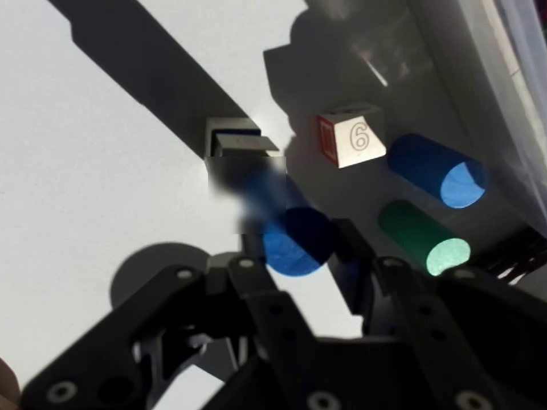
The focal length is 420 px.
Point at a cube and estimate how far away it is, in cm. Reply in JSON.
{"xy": [352, 123], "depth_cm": 24.4}
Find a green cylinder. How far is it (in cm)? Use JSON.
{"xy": [439, 251], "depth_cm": 25.3}
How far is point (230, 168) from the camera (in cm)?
20.2
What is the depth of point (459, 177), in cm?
23.3
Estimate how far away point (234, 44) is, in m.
0.246
